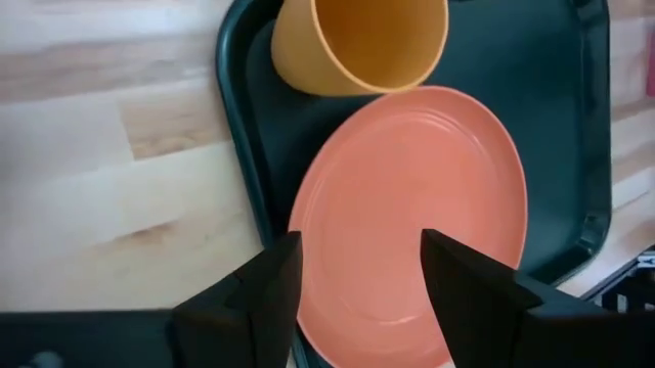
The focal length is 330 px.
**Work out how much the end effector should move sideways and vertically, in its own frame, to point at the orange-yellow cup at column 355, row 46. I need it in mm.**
6 millimeters to the right; 69 millimeters up

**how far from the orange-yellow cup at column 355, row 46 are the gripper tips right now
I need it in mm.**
158 millimeters

